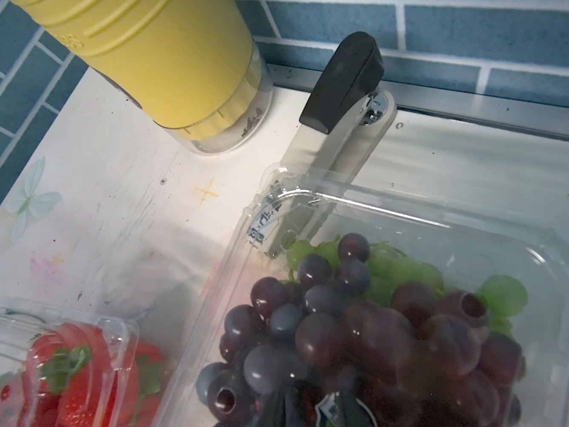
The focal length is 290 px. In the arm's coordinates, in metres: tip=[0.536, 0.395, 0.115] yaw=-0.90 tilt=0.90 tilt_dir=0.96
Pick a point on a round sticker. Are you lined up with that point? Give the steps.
Round sticker: at (328, 424)
Where the gripper would land if lowered vertically: (310, 400)
Error right in the image ≈ 0.008 m
Error up in the image ≈ -0.006 m
Image right, in the arm's axes = (cos(yaw), sin(yaw)) = (cos(-0.90), sin(-0.90)) = (0.622, -0.783)
Image up, in the arm's axes = (-sin(yaw), cos(yaw)) = (0.783, 0.622)
Move = error right × image right + error up × image up = 0.008 × (0.622, -0.783) + (-0.006) × (0.783, 0.622) = (0.000, -0.010) m
New position = tip + move = (0.536, 0.395) + (0.000, -0.010) = (0.536, 0.385) m
Length of the move = √(0.000² + (-0.010)²) = 0.010 m
Lined up (within 0.02 m)? 0.010 < 0.02, so yes
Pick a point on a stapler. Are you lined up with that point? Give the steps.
Stapler: at (338, 120)
Where the gripper would land if lowered vertically: (310, 400)
Error right in the image ≈ 0.008 m
Error up in the image ≈ 0.145 m
Image right, in the arm's axes = (cos(yaw), sin(yaw)) = (cos(-0.90), sin(-0.90)) = (0.622, -0.783)
Image up, in the arm's axes = (-sin(yaw), cos(yaw)) = (0.783, 0.622)
Move = error right × image right + error up × image up = 0.008 × (0.622, -0.783) + 0.145 × (0.783, 0.622) = (0.119, 0.084) m
New position = tip + move = (0.536, 0.395) + (0.119, 0.084) = (0.655, 0.479) m
Length of the move = √(0.119² + 0.084²) = 0.146 m
Lined up (within 0.02 m)? 0.146 ≥ 0.02, so no
